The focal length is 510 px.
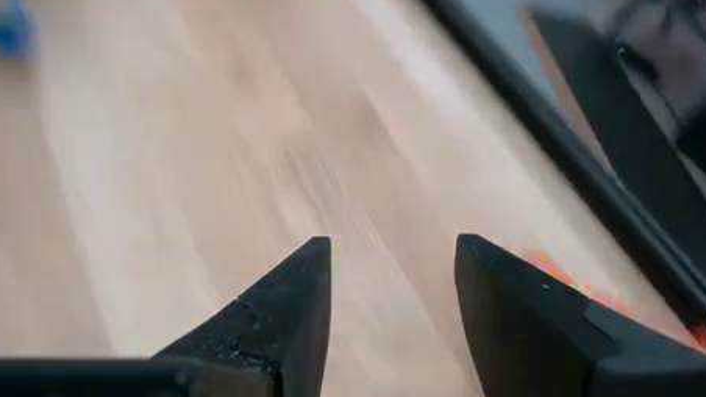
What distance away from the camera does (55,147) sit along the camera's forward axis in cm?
23.7

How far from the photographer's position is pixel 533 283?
81 millimetres

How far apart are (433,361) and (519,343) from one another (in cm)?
17.3

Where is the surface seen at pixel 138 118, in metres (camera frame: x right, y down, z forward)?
(-0.114, -0.043, 0.261)

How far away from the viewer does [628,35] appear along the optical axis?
2.420 meters

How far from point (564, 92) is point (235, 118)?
193.5 cm

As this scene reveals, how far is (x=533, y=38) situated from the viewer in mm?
2142

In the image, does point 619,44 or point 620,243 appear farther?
point 619,44

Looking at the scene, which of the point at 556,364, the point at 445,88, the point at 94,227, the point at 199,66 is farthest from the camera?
the point at 445,88

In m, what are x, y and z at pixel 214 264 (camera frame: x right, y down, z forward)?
(-0.063, 0.030, 0.231)

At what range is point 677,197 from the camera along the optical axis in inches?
71.23

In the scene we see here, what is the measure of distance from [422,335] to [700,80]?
274.2 centimetres

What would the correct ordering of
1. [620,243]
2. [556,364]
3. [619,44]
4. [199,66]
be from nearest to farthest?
[556,364] < [199,66] < [620,243] < [619,44]

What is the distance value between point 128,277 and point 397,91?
21.0cm

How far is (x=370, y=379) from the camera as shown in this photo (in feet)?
0.743

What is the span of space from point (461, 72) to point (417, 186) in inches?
5.11

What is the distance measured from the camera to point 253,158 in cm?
27.2

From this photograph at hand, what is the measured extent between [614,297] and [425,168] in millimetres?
135

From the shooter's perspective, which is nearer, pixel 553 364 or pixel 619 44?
pixel 553 364

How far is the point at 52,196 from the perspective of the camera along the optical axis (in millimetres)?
223

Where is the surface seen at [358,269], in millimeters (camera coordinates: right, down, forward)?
(3, 35, 255)

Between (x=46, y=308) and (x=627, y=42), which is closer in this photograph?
(x=46, y=308)

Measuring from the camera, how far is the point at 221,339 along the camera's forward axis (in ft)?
0.205
